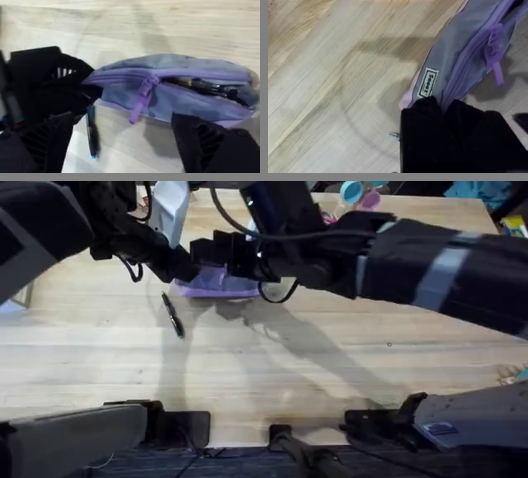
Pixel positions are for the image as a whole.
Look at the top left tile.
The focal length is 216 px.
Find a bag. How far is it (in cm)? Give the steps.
Position in the image: (177, 99)
Edges: (100, 86), (256, 92)
Size in pixels = sqrt((256 - 100)**2 + (92 - 86)**2) = 156 px
True size ~ 17.4 cm
Depth = focal length * true size / size in pixels = 216 * 17.4 / 156 = 24.1 cm
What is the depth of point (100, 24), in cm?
39.5
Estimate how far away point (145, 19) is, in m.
0.346
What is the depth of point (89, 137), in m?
0.384
